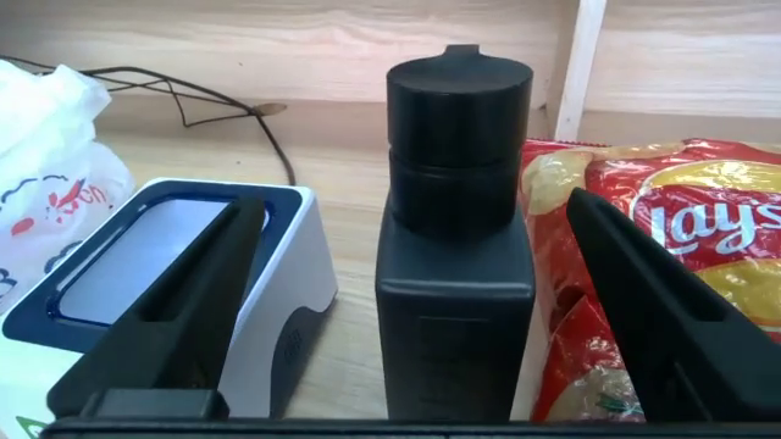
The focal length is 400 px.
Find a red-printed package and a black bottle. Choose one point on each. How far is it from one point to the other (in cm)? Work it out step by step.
Red-printed package: at (696, 187), depth ≈ 14.0 cm
Black bottle: at (454, 285), depth ≈ 8.0 cm
Gap in the image plane ≈ 9.9 cm
Depth gap = 14.0 - 8.0 = 6.0 cm
Distance = √(gap in the image plane² + depth gap²) = √(9.9² + 6.0²) = 11.6 cm
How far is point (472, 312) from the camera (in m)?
0.081
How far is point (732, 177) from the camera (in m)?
0.144
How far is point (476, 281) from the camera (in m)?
0.081
